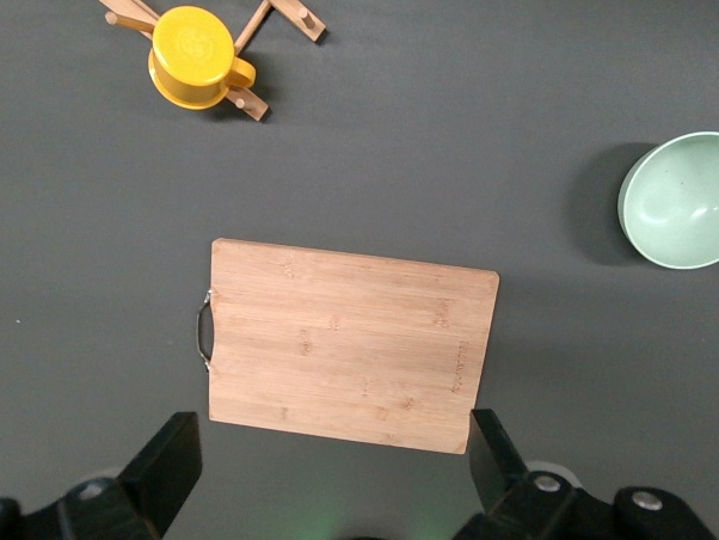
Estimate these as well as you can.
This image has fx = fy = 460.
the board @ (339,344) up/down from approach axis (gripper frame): 0.07 m down
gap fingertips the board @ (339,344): 0.39 m
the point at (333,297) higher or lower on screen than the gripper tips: higher
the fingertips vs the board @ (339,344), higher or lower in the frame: lower
